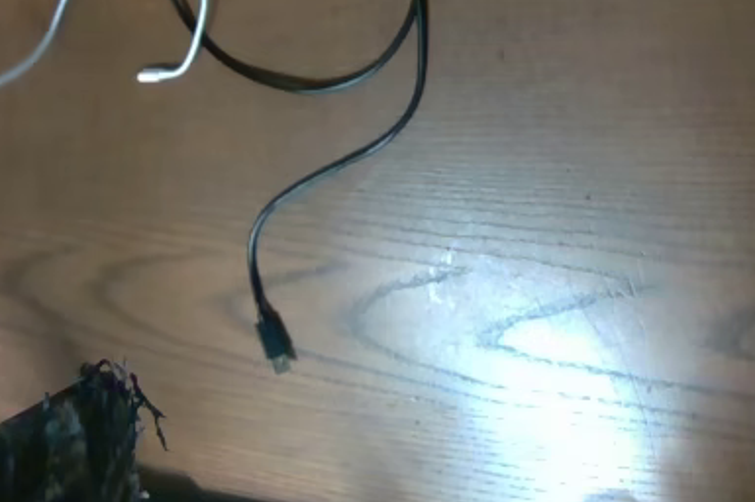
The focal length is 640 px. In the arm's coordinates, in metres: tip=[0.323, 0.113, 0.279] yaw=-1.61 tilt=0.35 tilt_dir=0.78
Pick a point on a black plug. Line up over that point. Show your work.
Black plug: pixel (273, 334)
Going straight down, the gripper lands at: (566, 160)
Gap right in the picture: about -0.197 m
Gap up in the picture: about -0.132 m
Picture right, in the arm's axes = (cos(yaw), sin(yaw)) = (cos(-1.61), sin(-1.61)) = (-0.039, -0.999)
Picture up, in the arm's axes = (-sin(yaw), cos(yaw)) = (0.999, -0.039)
Move = gap right * picture right + gap up * picture up = -0.197 * (-0.039, -0.999) + (-0.132) * (0.999, -0.039) = (-0.124, 0.202) m
New position = tip + move = (0.323, 0.113) + (-0.124, 0.202) = (0.199, 0.315) m
Length of the move = sqrt((-0.124)^2 + 0.202^2) = 0.237 m
Lined up to begin with (within 0.02 m)? 0.237 >= 0.02, so no
